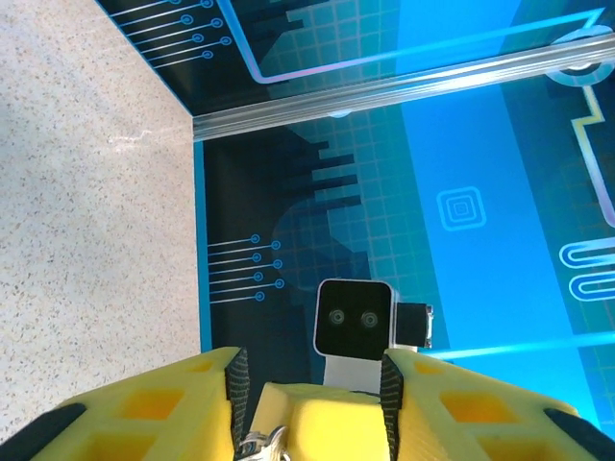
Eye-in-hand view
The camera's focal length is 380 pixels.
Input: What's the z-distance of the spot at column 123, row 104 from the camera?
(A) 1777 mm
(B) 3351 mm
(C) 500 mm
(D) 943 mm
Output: (C) 500 mm
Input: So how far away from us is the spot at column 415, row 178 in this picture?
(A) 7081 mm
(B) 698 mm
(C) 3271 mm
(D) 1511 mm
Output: (B) 698 mm
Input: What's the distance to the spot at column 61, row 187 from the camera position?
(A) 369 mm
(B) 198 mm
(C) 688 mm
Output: (A) 369 mm
